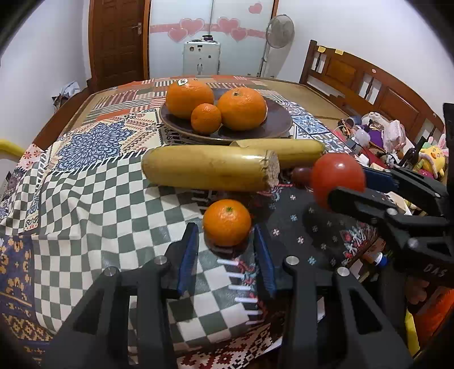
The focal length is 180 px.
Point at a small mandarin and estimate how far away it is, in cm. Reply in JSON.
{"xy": [227, 222], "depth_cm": 11.0}
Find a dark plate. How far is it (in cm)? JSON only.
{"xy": [279, 121], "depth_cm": 24.0}
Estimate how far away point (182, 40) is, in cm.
142.5
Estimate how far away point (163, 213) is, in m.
0.14
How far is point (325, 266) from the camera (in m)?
0.11
